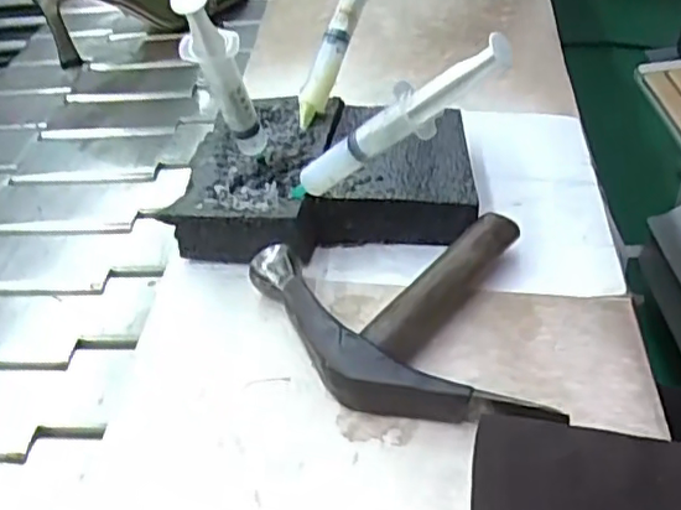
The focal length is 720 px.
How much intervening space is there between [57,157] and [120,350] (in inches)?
10.43

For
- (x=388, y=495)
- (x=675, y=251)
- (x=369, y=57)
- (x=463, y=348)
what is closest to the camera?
(x=388, y=495)

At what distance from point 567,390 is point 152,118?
0.464 m

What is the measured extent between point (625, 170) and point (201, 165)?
1179 mm

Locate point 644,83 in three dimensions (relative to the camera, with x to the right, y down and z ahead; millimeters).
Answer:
(432, -243, 1026)

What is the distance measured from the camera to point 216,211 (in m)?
0.391

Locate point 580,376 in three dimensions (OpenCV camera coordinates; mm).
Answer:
(109, 55, 325)

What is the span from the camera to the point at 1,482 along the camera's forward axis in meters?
0.384

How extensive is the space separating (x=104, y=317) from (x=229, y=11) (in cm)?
47.9

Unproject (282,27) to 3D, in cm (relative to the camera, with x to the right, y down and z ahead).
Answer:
(-5.0, -19.8, 63.4)

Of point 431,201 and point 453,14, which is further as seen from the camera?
point 453,14

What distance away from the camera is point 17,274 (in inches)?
20.08

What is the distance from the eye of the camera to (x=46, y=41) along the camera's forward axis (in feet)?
2.573

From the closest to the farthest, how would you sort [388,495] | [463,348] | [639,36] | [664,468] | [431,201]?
[664,468] < [388,495] < [463,348] < [431,201] < [639,36]

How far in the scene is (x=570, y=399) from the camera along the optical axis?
318 millimetres

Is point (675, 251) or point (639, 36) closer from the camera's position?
point (675, 251)

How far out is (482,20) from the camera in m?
0.572

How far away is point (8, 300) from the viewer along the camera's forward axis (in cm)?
49.0

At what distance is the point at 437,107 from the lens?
0.319 meters

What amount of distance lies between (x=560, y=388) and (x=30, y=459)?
282mm

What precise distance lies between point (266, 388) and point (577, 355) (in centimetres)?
14.6

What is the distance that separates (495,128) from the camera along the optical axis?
1.564 ft

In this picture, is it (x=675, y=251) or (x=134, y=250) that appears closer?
(x=134, y=250)
